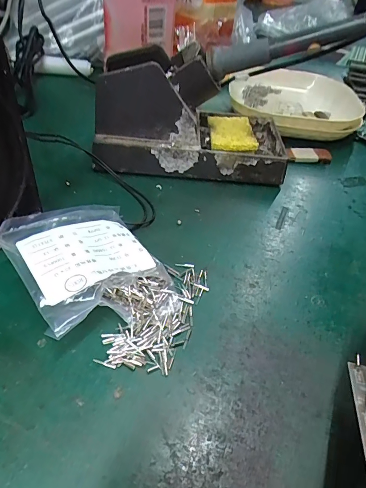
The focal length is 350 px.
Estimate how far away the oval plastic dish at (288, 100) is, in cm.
39.8
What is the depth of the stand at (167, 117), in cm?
29.2
